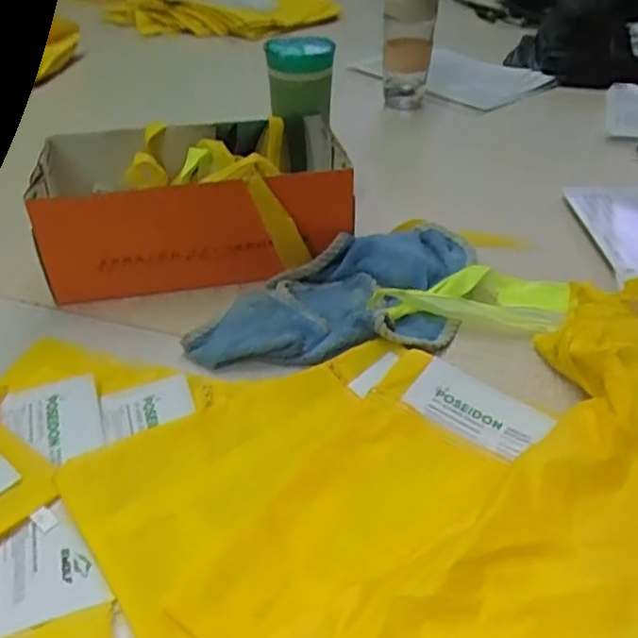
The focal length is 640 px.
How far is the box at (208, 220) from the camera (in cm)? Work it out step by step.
Edge pixels: (27, 218), (353, 182)
Actual size ≈ 33.3 cm
Apparent size = √((353 - 27)² + (218 - 182)²) = 328 px
Distance from the camera = focal length · actual size / apparent size = 640 · 33.3 / 328 = 65.0 cm
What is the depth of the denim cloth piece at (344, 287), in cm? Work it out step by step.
Edge pixels: (186, 355), (458, 327)
Actual size ≈ 24.8 cm
Apparent size = √((458 - 186)² + (355 - 327)²) = 273 px
Distance from the camera = focal length · actual size / apparent size = 640 · 24.8 / 273 = 58.1 cm
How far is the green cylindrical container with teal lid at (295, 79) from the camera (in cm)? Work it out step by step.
Edge pixels: (299, 36), (299, 115)
Actual size ≈ 8.5 cm
Apparent size = 115 - 36 = 79 px
Distance from the camera = focal length · actual size / apparent size = 640 · 8.5 / 79 = 68.9 cm
